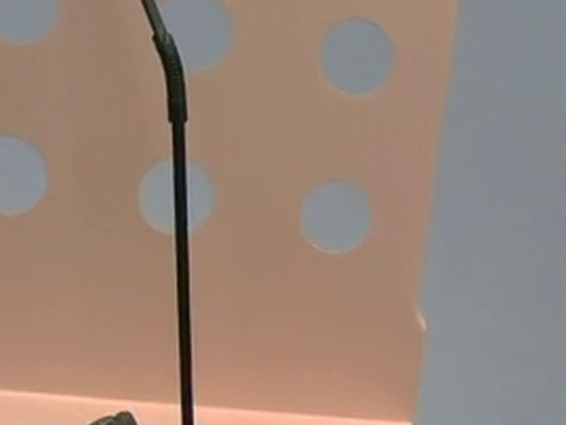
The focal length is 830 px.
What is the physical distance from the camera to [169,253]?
0.23 meters

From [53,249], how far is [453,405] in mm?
563

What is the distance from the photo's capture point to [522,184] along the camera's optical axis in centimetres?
62.9

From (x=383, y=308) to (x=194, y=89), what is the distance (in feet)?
0.25

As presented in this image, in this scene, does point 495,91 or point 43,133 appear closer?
point 43,133

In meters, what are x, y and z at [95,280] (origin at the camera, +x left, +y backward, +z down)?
(0.049, -0.228, 0.019)

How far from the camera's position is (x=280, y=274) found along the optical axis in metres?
0.23

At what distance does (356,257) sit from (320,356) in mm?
30

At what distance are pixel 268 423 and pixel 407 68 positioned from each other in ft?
0.34

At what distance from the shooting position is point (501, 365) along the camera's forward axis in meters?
0.69

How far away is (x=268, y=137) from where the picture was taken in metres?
0.23

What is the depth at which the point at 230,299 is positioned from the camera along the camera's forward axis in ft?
0.75

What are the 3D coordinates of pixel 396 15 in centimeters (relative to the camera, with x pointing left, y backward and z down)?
(-3.0, -22.4, -5.1)

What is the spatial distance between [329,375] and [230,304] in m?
0.03

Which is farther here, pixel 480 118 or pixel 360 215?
pixel 480 118

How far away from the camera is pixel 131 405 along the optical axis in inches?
9.02

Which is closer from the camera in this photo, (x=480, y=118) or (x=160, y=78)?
(x=160, y=78)

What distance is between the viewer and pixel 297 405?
23.1cm

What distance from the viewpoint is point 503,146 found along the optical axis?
0.62 meters

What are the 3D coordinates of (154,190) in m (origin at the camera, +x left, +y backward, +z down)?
(0.033, -0.226, -0.005)
